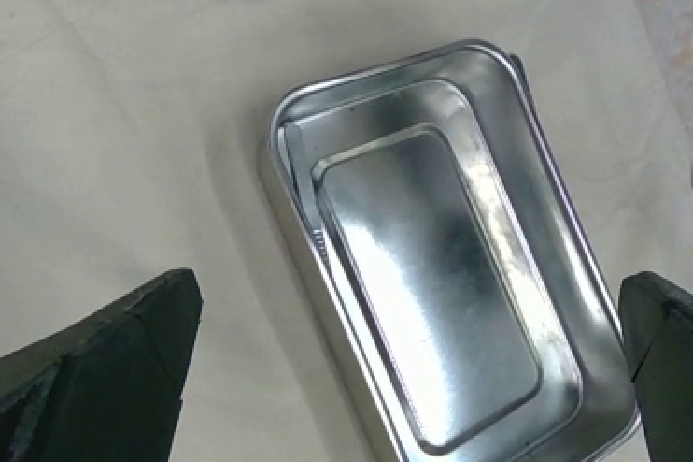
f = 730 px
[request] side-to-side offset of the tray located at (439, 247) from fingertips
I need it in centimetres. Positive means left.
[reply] -1.7
